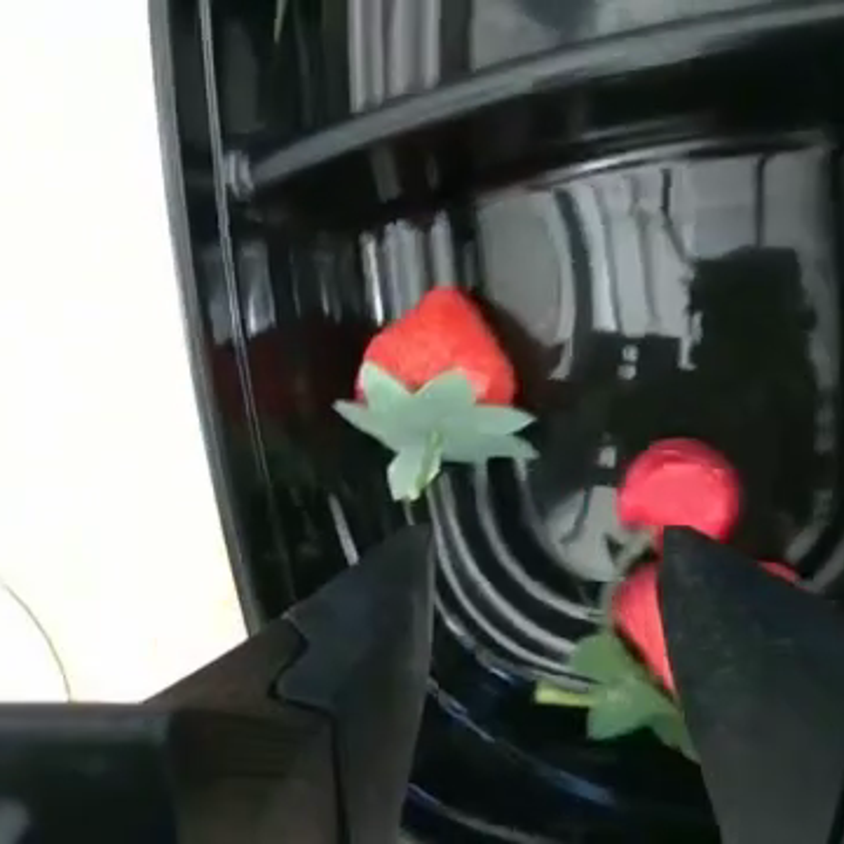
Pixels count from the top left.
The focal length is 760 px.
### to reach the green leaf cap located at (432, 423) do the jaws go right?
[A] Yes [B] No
[B]

